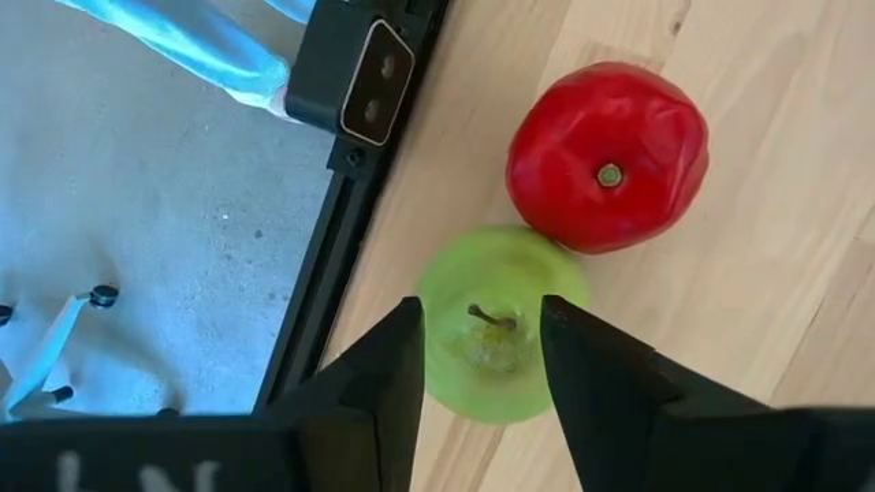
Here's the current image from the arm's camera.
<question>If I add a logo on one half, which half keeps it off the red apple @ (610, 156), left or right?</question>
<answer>Left</answer>
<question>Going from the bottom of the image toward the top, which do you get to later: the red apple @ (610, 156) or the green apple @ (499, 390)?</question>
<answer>The red apple</answer>
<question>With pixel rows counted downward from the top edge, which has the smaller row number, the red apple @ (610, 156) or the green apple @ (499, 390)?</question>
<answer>The red apple</answer>
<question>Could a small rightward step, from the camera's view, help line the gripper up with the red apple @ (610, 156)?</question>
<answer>Yes</answer>
